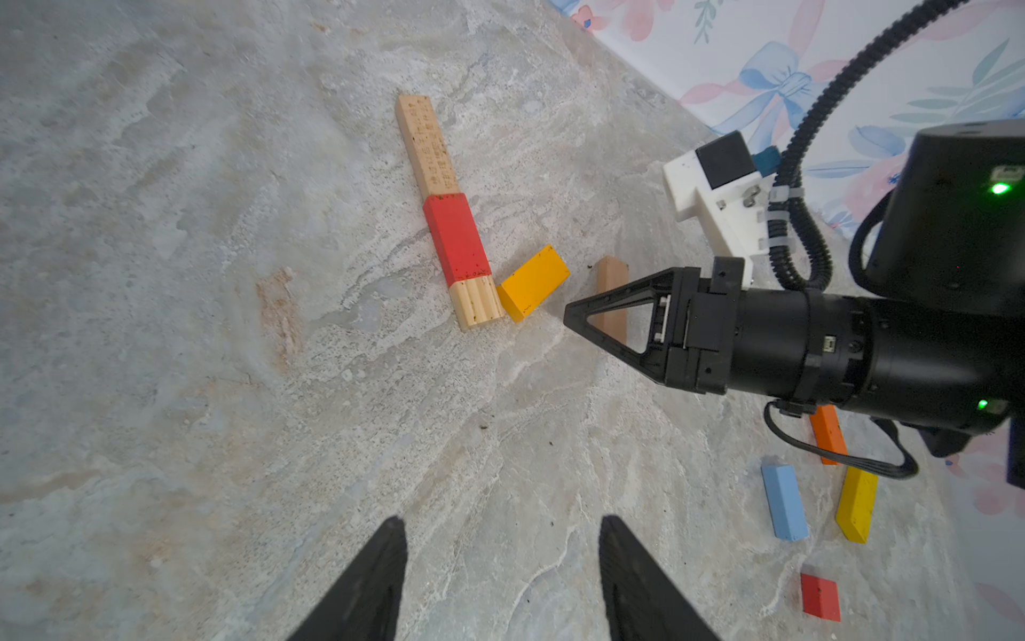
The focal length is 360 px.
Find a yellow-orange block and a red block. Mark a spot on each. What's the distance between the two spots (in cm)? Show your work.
Yellow-orange block: at (531, 283), depth ≈ 26.7 cm
Red block: at (446, 210), depth ≈ 25.0 cm
Offset in the image plane ≈ 7.6 cm
Depth offset = 26.7 − 25.0 = 1.7 cm
Total distance = √(offset in the image plane² + depth offset²) = √(7.6² + 1.7²) = 7.8 cm
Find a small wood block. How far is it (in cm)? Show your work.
Location: (414, 112)
Edges: (410, 95), (441, 194)
Apparent size = √((441 − 410)² + (194 − 95)²) = 104 px
Actual size ≈ 7.5 cm
Distance from the camera = focal length × actual size ÷ apparent size = 360 × 7.5 ÷ 104 = 26.0 cm
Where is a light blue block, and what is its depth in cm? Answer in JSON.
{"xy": [777, 475], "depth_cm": 34.5}
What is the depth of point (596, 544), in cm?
25.4
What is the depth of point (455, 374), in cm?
23.9
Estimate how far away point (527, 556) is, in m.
0.230
